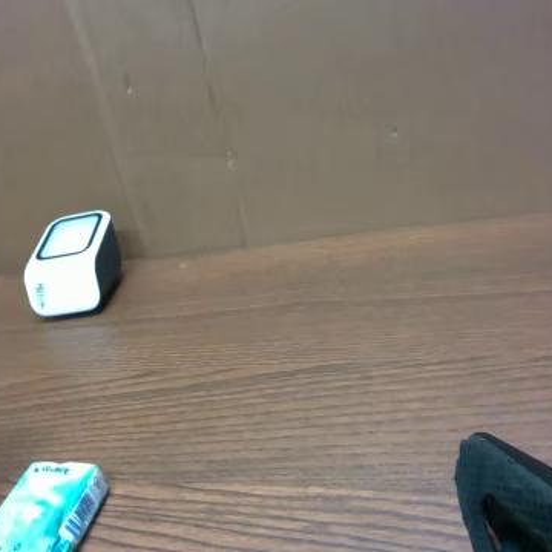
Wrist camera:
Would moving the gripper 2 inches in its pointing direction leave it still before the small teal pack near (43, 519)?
Yes.

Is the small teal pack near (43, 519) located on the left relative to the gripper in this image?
Yes.

